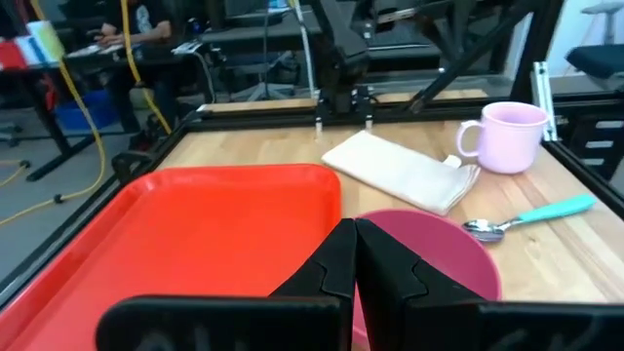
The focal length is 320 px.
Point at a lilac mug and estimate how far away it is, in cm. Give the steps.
Location: (512, 133)
Endpoints: (461, 123), (539, 146)
Size in the image = sqrt((539 - 461)**2 + (146 - 123)**2) = 81 px
Real size ~ 11.6 cm
Depth = focal length * real size / size in the image = 320 * 11.6 / 81 = 45.8 cm
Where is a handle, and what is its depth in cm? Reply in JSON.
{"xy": [579, 204], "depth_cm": 40.9}
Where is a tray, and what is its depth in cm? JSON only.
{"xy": [191, 235], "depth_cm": 43.8}
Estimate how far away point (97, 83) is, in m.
2.46
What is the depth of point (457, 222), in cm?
41.6
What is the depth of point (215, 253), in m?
0.41
